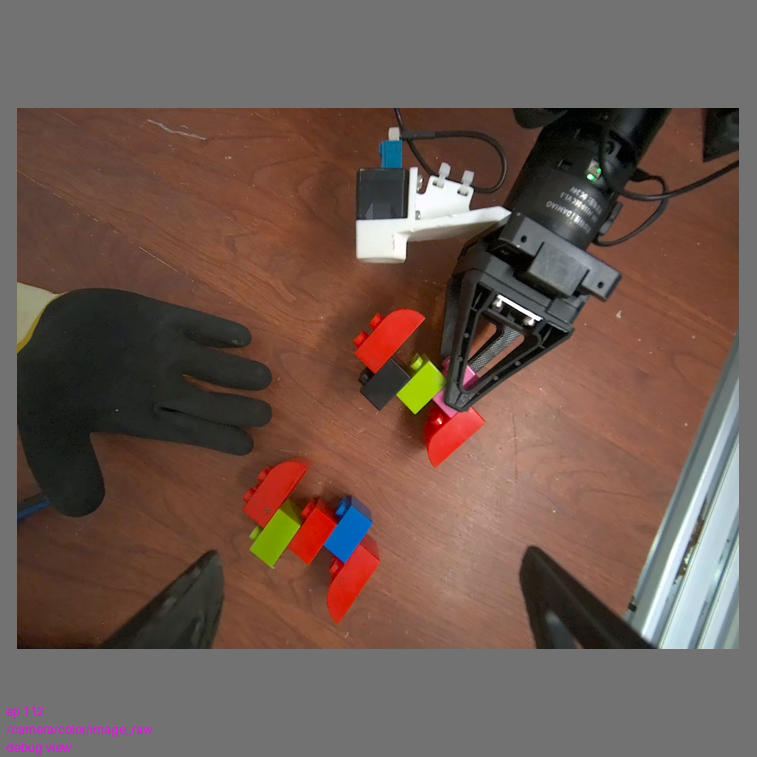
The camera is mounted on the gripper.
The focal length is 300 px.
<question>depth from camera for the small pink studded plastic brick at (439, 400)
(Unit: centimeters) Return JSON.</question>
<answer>{"answer_cm": 21.5}</answer>
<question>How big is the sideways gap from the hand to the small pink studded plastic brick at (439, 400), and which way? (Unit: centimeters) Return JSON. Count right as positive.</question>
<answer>{"right_cm": 4.6}</answer>
